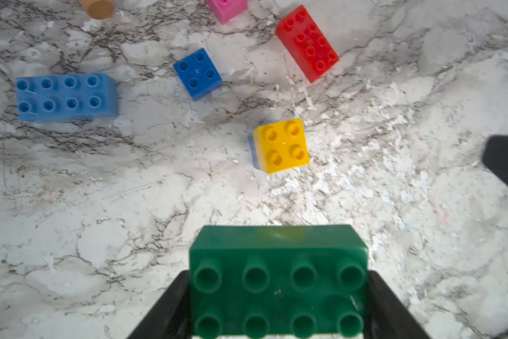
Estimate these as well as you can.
As the camera sees it, on which side, right or left, is the yellow brick at [277, 139] free to be touched without a sideways swipe also catching the light-blue studded plastic brick at [55, 98]?
Right

Does the yellow brick at [277, 139] sit sideways between the light-blue studded plastic brick at [55, 98] and the image's right edge?
Yes

